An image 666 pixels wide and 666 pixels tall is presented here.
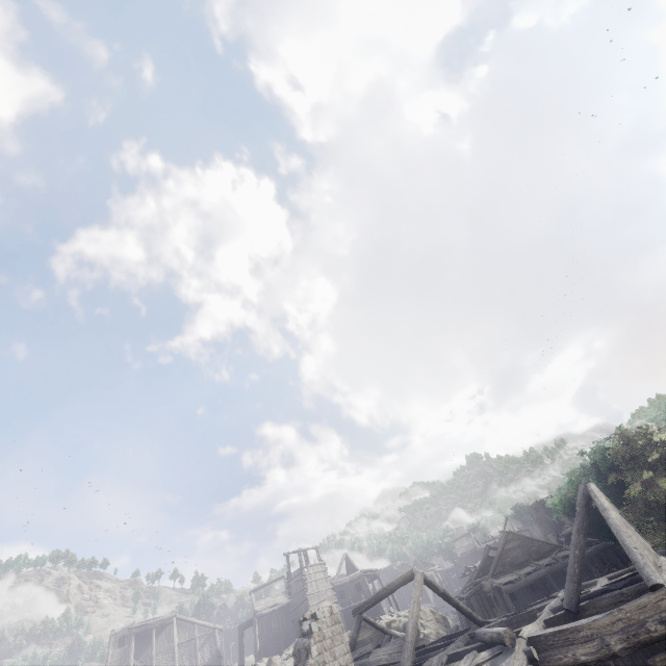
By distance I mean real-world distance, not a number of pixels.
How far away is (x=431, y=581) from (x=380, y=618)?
23.8 meters

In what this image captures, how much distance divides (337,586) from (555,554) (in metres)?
26.3

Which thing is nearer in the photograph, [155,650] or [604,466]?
[604,466]

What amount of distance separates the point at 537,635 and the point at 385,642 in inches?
300

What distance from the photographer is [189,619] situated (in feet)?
143

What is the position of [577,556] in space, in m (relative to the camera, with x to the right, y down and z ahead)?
(9.25, 8.46, 12.62)

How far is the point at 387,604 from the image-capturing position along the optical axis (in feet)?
237

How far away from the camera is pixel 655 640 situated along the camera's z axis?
8883 mm

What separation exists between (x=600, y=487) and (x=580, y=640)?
2536cm

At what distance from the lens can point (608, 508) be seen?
12383mm

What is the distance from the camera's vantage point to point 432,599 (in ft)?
228

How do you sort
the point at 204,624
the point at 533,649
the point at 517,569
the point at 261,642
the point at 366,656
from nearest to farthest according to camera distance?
the point at 533,649 → the point at 366,656 → the point at 517,569 → the point at 261,642 → the point at 204,624

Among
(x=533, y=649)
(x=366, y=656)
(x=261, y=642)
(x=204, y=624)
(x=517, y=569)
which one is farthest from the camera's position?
(x=204, y=624)

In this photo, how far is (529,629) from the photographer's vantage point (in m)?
11.3

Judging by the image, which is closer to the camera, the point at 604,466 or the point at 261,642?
the point at 604,466

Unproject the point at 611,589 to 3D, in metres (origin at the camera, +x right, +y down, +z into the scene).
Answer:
(10.47, 9.65, 12.52)

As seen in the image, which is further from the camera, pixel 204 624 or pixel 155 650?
pixel 204 624

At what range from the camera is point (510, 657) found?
32.6ft

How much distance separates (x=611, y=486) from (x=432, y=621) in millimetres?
22500

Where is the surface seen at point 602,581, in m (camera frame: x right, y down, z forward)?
(12.38, 11.42, 15.33)

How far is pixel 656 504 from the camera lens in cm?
2141

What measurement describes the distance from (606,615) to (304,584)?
33557mm

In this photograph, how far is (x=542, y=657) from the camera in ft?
33.4
